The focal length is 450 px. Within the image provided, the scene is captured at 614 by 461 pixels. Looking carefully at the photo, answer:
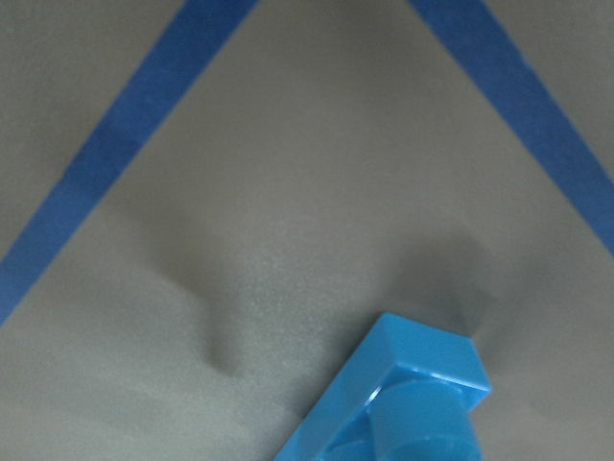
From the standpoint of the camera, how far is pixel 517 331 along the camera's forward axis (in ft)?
0.459

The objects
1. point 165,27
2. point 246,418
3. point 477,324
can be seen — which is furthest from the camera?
point 246,418

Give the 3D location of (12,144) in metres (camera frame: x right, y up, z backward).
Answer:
(-0.067, 0.020, -0.101)

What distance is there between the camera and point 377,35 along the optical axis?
8.9 centimetres

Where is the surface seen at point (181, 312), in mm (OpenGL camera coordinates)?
(-38, -24, -133)

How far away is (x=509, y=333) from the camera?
0.140m

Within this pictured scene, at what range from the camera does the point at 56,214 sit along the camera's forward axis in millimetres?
113

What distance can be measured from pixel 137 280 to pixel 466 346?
10.0 cm

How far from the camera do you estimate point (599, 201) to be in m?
0.112

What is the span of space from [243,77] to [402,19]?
0.034 m

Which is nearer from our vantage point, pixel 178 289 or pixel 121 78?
pixel 121 78

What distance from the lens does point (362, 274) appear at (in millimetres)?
125

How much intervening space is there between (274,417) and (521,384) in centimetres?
8.9

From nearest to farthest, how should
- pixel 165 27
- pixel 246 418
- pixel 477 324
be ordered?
pixel 165 27 → pixel 477 324 → pixel 246 418

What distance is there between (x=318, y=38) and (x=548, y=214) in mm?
73

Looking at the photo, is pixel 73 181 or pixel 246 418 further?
pixel 246 418

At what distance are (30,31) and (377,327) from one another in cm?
11.2

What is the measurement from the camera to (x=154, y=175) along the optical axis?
0.106 metres

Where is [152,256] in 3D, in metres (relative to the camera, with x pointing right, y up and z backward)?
(-0.042, -0.006, -0.121)

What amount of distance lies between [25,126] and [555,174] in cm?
12.3

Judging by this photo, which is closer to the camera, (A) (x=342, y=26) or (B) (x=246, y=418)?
(A) (x=342, y=26)

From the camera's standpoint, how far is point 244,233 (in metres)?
0.117

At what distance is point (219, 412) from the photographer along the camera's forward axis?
0.163m
